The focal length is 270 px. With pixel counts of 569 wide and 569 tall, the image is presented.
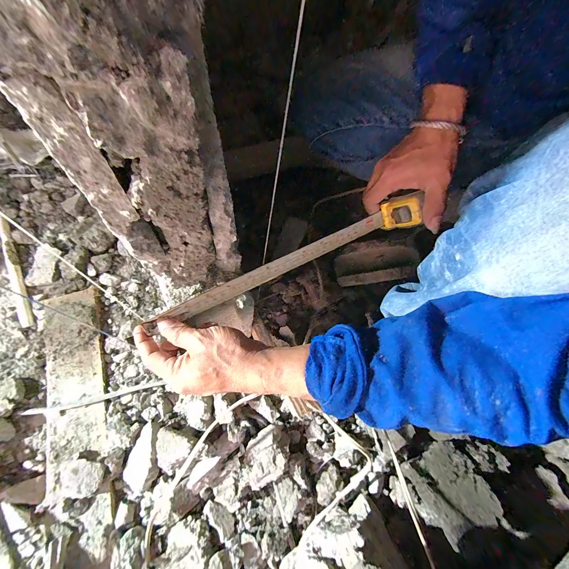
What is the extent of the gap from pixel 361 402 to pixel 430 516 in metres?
0.379

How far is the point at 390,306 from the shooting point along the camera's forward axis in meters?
0.359

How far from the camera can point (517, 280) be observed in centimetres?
19.1

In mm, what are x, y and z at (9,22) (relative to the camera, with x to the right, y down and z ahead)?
(-90, -86, 81)

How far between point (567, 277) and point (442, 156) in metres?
0.185

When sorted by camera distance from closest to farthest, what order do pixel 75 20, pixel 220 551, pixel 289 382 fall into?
pixel 75 20
pixel 289 382
pixel 220 551

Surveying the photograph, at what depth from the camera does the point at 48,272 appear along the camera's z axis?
575 millimetres

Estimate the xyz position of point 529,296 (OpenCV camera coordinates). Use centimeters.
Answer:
(17.0, 0.7, 19.1)

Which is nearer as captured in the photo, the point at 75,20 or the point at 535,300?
the point at 75,20

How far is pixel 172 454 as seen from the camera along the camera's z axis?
0.434m

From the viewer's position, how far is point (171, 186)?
0.529 ft

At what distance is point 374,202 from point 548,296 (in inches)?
8.01

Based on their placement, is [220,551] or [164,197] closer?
[164,197]

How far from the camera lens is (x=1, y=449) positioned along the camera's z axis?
47.8 centimetres

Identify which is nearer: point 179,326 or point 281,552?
point 179,326

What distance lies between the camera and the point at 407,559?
0.376 m

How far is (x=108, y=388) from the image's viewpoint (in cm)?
51.7

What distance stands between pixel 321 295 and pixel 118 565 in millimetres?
538

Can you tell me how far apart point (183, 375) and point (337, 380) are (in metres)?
0.138

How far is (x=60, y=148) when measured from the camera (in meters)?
0.125

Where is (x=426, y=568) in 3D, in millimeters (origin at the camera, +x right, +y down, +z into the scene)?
(181, 363, 358)

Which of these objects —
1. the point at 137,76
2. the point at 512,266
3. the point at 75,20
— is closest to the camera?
the point at 75,20

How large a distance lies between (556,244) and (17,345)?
82.2 centimetres
